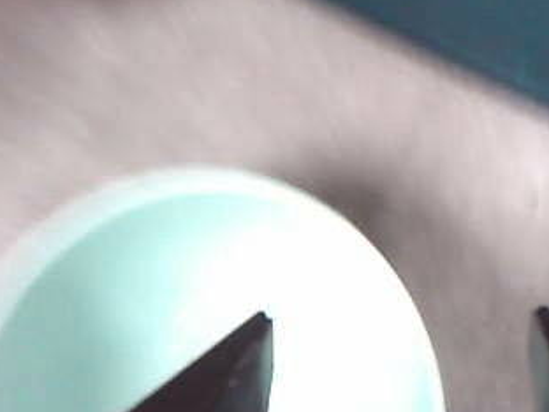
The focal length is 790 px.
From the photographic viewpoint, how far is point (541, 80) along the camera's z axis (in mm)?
236

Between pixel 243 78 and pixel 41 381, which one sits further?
pixel 243 78

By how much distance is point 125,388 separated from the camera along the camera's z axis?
0.813 feet

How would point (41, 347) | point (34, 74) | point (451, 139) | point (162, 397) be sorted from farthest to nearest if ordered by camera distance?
1. point (34, 74)
2. point (451, 139)
3. point (41, 347)
4. point (162, 397)

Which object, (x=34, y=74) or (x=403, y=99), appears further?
(x=34, y=74)

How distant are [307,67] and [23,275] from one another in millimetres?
109

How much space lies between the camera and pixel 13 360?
217 millimetres

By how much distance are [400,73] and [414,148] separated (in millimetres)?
27

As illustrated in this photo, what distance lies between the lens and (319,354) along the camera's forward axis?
0.244m

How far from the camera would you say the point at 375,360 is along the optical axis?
0.239m

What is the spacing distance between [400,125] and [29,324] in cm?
12.0

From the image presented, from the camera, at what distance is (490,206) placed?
238 mm

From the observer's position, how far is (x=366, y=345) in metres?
0.240

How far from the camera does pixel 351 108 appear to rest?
0.846ft

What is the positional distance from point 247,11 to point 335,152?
0.201 ft

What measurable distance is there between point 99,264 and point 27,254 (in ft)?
0.214

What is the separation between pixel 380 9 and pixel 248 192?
0.281 feet

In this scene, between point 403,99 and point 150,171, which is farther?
point 150,171

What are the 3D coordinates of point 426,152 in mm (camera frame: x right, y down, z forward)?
(48, -17, 247)

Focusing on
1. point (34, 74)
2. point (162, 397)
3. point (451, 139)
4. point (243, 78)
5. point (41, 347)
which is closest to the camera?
point (162, 397)

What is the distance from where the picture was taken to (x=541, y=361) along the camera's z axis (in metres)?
0.109

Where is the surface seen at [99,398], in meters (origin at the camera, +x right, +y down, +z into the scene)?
(-0.048, 0.054, 0.241)

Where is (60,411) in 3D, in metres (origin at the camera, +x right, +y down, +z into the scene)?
(-0.056, 0.055, 0.231)
